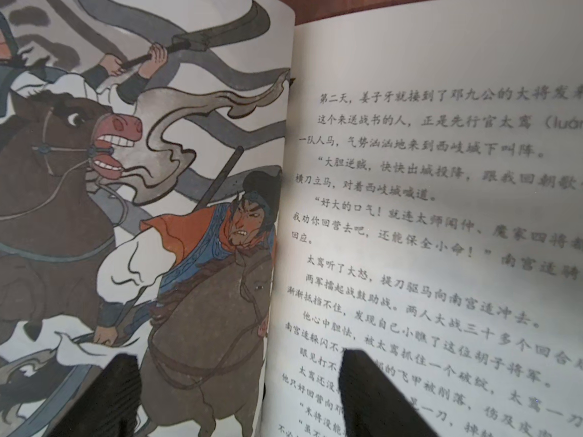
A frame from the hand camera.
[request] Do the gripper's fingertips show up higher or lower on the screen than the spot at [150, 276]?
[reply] lower
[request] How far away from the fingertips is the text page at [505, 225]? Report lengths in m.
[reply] 0.10 metres
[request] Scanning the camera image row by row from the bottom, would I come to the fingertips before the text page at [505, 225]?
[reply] yes
